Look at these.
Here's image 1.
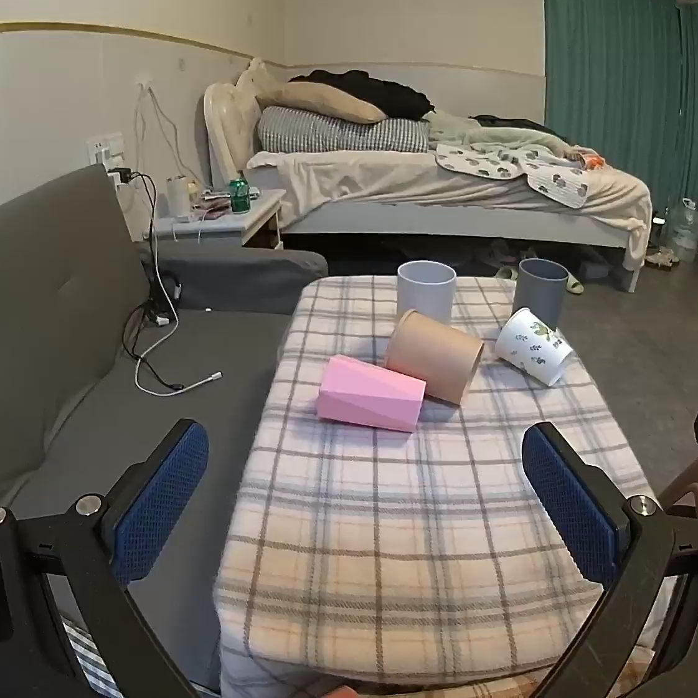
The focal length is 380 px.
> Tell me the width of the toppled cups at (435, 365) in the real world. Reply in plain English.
Probably around 6.4 cm.
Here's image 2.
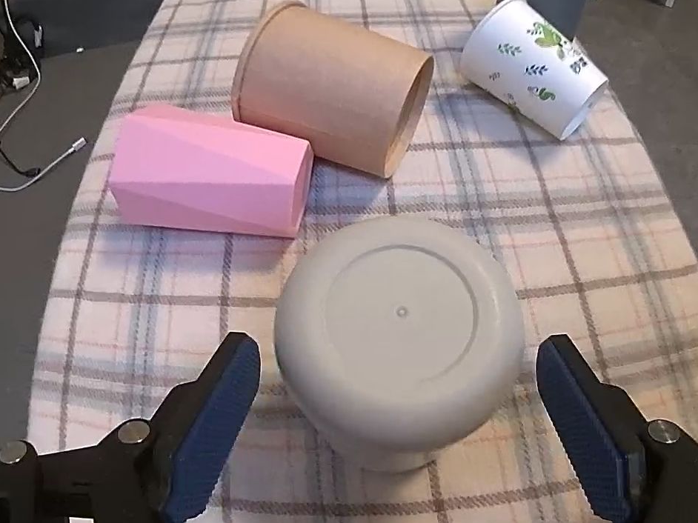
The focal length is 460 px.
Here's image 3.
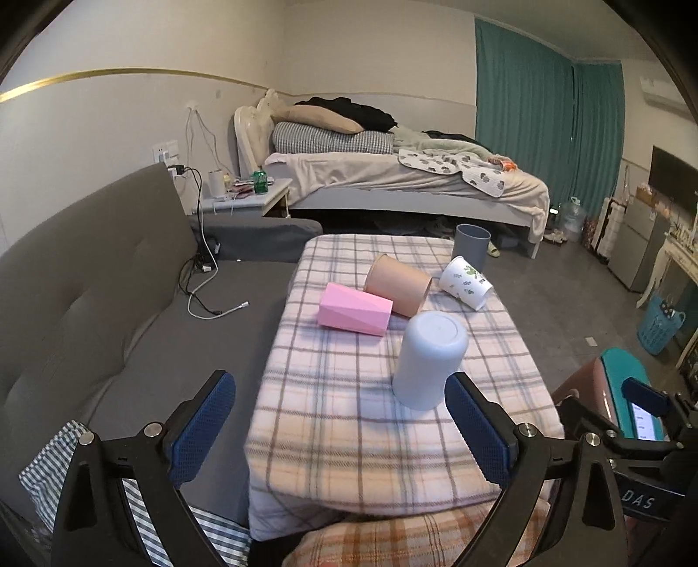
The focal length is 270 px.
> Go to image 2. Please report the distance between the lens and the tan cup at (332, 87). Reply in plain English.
Around 21.3 cm.
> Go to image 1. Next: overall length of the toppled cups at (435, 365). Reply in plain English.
9.2 cm.
